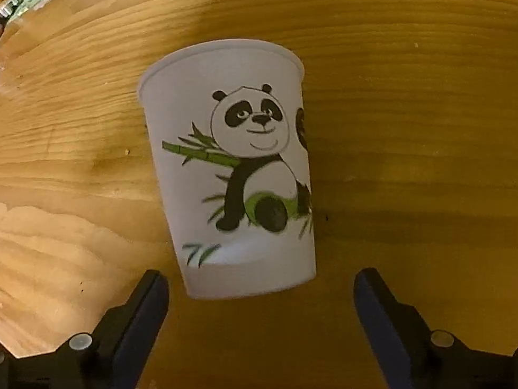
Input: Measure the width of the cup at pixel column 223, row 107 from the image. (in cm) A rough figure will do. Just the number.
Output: 6
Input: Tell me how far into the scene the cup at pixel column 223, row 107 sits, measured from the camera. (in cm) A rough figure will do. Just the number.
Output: 11
